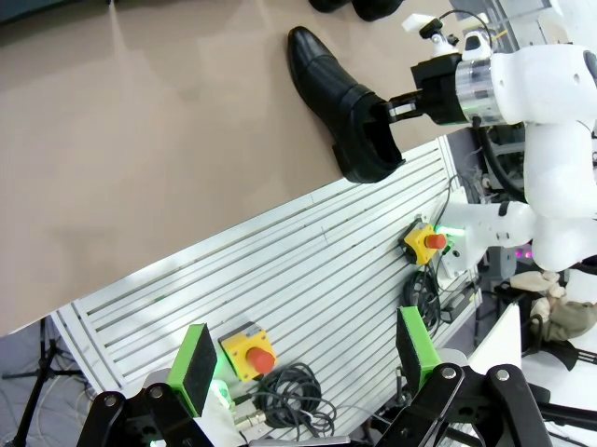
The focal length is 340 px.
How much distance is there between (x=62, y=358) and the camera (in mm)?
942

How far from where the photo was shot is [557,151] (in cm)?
30.8

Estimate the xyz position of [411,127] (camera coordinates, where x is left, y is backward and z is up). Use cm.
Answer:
(-22.6, -64.5, 20.8)

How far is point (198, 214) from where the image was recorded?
1.385 ft

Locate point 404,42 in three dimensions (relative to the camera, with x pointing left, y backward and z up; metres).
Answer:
(-0.226, -0.640, 0.408)

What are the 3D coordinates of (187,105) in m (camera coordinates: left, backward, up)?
(0.148, -0.409, 0.162)

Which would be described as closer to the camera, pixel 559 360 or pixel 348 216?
pixel 348 216

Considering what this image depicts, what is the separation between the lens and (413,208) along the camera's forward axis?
847mm

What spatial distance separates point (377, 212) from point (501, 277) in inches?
60.61

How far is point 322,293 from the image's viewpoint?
69.9cm

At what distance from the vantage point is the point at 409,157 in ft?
2.750

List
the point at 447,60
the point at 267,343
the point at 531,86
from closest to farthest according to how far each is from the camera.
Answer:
the point at 531,86 < the point at 447,60 < the point at 267,343

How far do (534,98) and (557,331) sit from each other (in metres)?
2.403

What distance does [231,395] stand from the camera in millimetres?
576

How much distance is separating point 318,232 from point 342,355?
0.952ft

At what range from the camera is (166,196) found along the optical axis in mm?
399

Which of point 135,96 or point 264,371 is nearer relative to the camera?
point 135,96

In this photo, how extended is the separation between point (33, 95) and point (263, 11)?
1.193ft

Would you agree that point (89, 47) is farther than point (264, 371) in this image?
No

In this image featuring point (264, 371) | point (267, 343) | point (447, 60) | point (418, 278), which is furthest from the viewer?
point (418, 278)

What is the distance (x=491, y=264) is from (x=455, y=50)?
1905 millimetres

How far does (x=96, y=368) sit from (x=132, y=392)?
7.6cm

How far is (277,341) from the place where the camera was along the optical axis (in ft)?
2.111
